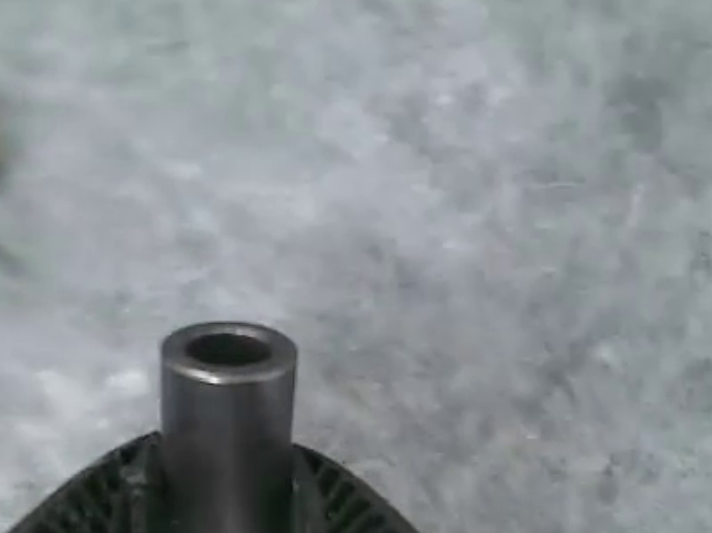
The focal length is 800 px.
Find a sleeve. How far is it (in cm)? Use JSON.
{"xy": [225, 398], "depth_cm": 10.9}
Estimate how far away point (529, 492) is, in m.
0.17
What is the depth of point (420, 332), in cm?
16.8
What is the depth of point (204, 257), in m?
0.16
